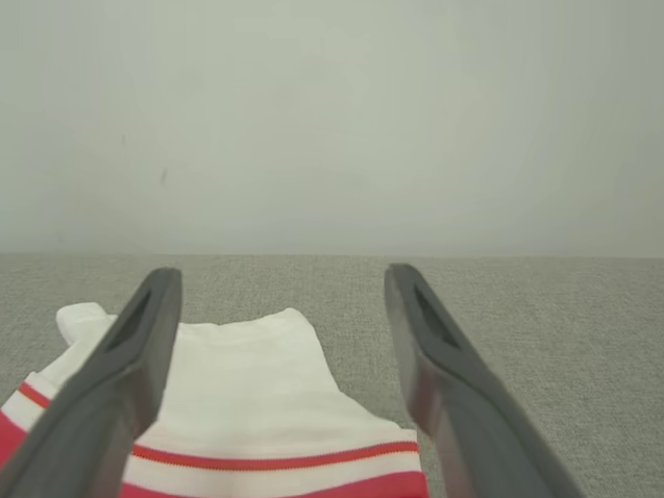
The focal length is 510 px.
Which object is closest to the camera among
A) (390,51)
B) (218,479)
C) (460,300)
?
(218,479)

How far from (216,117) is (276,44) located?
0.268 ft

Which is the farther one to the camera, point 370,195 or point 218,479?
point 370,195

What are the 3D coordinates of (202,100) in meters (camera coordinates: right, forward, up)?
(-0.113, 0.444, 0.130)

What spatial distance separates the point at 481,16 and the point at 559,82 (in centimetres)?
8.8

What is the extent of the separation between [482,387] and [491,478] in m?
0.02

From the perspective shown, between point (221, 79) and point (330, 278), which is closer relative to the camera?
point (330, 278)

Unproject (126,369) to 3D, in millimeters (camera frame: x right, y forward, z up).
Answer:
(-33, 80, -19)

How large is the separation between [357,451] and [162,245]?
0.38m

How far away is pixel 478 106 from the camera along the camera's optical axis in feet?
1.46

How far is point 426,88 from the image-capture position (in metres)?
0.44

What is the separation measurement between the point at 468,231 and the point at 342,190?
128 mm

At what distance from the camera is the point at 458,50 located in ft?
1.40

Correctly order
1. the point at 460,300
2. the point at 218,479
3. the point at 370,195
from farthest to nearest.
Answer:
the point at 370,195
the point at 460,300
the point at 218,479

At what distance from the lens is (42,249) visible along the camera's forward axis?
20.03 inches

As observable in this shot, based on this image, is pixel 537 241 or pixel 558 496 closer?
pixel 558 496

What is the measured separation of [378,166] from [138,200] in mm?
233

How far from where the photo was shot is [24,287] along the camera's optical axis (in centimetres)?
30.6

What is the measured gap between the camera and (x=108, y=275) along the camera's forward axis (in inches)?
12.76

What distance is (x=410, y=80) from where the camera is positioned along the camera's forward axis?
1.433ft

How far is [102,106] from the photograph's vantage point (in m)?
0.45

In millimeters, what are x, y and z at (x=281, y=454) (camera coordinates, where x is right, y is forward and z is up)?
(-19, 187, -77)

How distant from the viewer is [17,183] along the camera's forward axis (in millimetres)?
477
